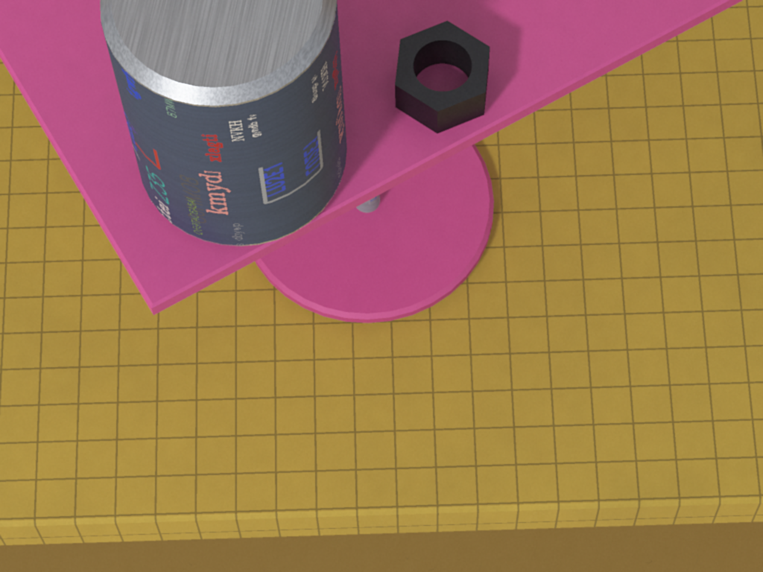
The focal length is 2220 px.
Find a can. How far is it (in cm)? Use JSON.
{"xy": [232, 110], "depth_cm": 68.3}
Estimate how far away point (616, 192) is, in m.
1.008
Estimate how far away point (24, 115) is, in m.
1.029
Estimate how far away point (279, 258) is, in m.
0.989
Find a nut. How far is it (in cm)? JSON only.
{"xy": [442, 51], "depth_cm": 79.7}
